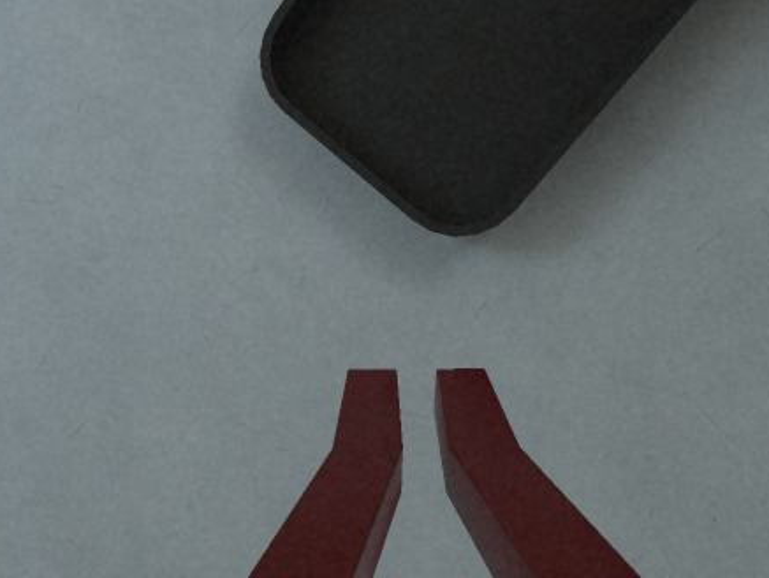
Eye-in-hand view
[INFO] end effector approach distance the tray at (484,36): 6.4 in
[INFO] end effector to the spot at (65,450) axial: 5.4 in
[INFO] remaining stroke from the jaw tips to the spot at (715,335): 3.8 in
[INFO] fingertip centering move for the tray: right by 1.6 in; up by 2.1 in
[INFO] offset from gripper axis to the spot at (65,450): left by 6.9 in; down by 6.2 in
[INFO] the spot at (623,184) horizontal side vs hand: right
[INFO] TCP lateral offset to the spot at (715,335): right by 5.2 in
